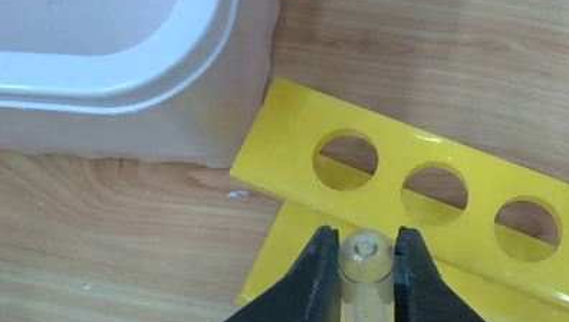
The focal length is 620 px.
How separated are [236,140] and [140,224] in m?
0.073

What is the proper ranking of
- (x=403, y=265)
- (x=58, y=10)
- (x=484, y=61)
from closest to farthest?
(x=403, y=265) → (x=484, y=61) → (x=58, y=10)

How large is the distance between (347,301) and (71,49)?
10.22 inches

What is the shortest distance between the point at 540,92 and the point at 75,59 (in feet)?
0.711

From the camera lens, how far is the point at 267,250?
27.9cm

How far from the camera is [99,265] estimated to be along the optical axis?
307mm

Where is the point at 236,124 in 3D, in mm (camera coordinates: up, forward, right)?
(15, 260, -18)

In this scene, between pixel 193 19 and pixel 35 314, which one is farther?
pixel 35 314

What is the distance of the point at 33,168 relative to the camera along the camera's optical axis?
12.98 inches

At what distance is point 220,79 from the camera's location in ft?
0.730

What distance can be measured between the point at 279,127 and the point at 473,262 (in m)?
0.079

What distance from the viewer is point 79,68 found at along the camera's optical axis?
0.169 m

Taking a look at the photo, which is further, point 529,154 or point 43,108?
point 529,154

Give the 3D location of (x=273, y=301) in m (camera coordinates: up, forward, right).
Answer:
(-0.022, 0.099, -0.001)

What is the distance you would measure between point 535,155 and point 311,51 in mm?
125

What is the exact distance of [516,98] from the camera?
0.293 meters

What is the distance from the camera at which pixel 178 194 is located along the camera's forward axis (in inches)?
12.23

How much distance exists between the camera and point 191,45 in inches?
6.52

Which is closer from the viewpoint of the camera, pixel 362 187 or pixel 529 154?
pixel 362 187

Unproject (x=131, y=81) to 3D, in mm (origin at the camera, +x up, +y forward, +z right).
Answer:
(20, 165, -37)

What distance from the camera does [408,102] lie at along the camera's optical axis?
0.993 feet

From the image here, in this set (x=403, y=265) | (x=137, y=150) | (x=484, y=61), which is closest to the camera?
(x=403, y=265)

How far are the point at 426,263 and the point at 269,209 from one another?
18.7 cm
